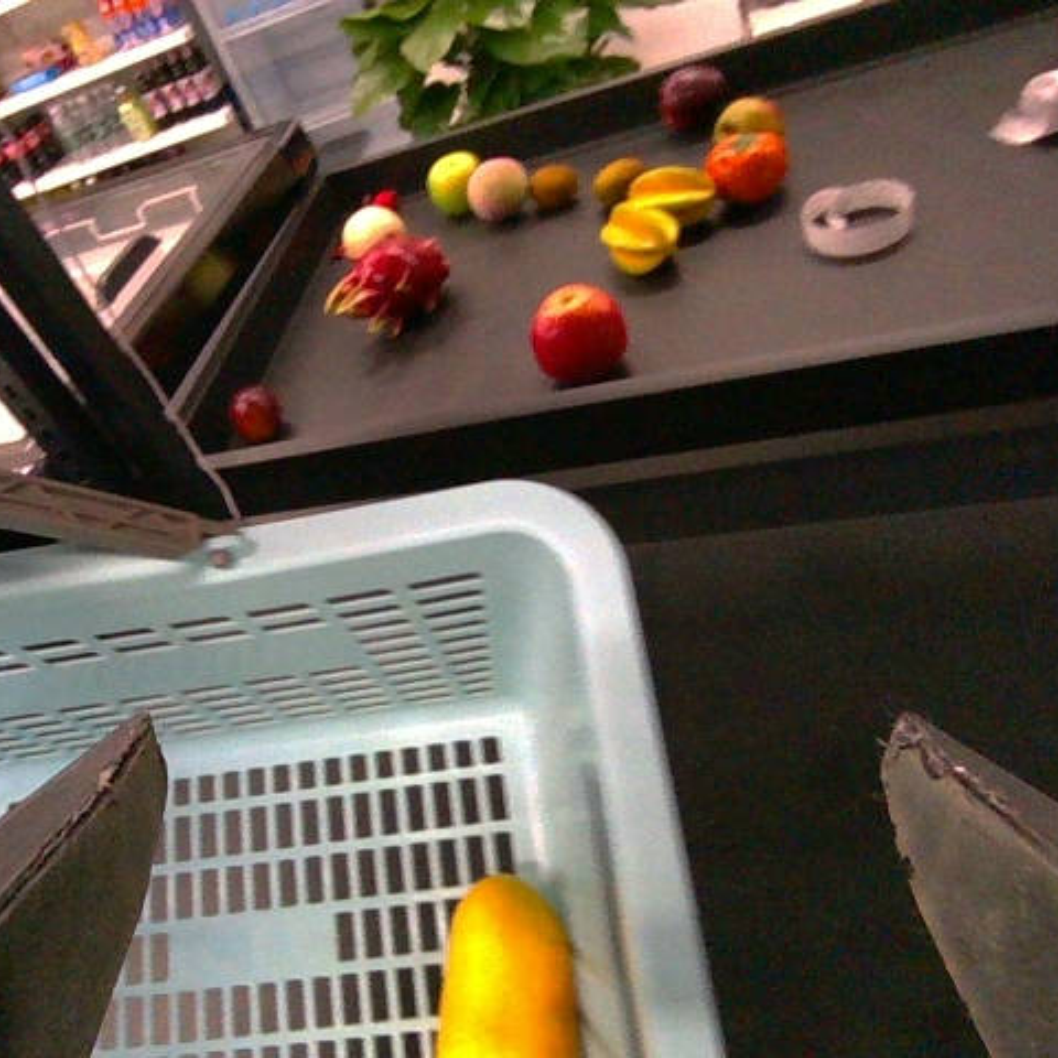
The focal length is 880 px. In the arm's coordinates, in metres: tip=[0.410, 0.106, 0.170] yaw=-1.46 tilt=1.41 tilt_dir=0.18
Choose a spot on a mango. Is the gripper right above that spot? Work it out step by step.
Mango: pixel (510, 970)
Spot straight below the gripper: below the picture
Gap right in the picture ≈ -0.072 m
Gap up in the picture ≈ 0.083 m
Picture right, in the arm's axes = (cos(yaw), sin(yaw)) = (cos(-1.46), sin(-1.46)) = (0.111, -0.994)
Picture up, in the arm's axes = (-sin(yaw), cos(yaw)) = (0.994, 0.111)
Move = gap right × picture right + gap up × picture up = -0.072 × (0.111, -0.994) + 0.083 × (0.994, 0.111) = (0.075, 0.081) m
Target = tip + move = (0.410, 0.106) + (0.075, 0.081) = (0.485, 0.187) m
Length of the move = √(0.075² + 0.081²) = 0.110 m
Lined up (within 0.02 m)? 0.110 ≥ 0.02, so no
